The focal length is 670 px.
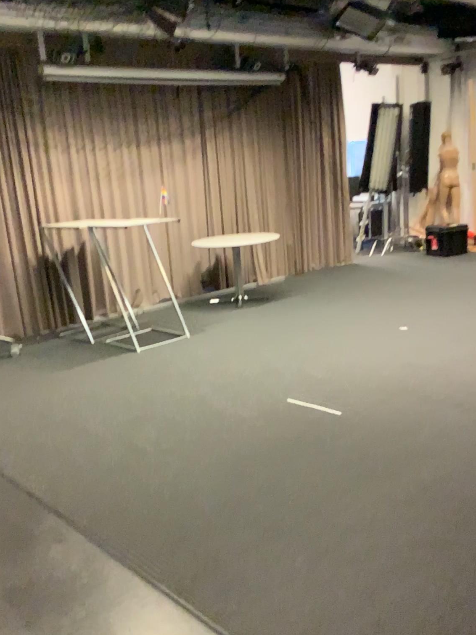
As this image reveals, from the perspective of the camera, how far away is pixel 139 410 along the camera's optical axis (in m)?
4.35

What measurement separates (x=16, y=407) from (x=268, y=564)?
2.56m

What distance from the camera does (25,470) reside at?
11.6 ft

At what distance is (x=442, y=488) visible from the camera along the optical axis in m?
3.03

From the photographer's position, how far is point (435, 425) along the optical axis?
12.3 feet

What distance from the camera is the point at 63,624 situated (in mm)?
2274

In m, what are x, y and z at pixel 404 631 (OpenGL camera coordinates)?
(0.54, -1.01, -2.14)

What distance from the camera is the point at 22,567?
8.67 feet

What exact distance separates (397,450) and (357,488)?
0.48 metres

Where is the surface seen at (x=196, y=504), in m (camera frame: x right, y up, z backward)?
(-0.19, -0.86, -3.04)

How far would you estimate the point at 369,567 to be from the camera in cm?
249

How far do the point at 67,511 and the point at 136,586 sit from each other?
73 centimetres

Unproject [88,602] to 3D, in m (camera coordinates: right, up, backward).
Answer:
(-0.54, -1.04, -2.39)

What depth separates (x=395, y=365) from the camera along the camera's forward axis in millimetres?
4877

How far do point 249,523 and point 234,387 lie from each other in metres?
1.89

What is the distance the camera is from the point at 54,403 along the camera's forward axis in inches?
179
